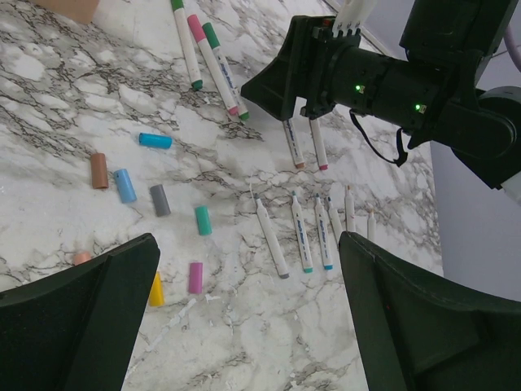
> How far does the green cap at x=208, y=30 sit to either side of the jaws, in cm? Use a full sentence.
The left/right displacement of the green cap at x=208, y=30 relative to the tool tip is 5.6 cm to the left.
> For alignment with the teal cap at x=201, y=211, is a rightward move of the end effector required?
No
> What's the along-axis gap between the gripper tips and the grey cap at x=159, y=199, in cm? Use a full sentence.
Projected onto the approach axis, the distance from the fingertips to the grey cap at x=159, y=199 comes to 11.8 cm.
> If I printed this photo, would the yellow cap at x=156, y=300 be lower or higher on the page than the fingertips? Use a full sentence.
The yellow cap at x=156, y=300 is lower in the photo.
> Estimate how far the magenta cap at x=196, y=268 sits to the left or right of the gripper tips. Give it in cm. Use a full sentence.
The side-to-side move that centers the gripper on the magenta cap at x=196, y=268 is 6.0 cm to the left.
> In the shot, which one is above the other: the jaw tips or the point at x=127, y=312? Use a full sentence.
In the shot, the jaw tips are above the point at x=127, y=312.
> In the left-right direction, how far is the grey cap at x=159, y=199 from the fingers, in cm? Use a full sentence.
Centering the tool tip on the grey cap at x=159, y=199 calls for a sideways translation of 9.2 cm to the left.
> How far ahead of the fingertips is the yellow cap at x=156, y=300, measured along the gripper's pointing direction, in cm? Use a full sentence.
In the gripper's forward direction, the gap from the tips to the yellow cap at x=156, y=300 measures 3.5 cm.
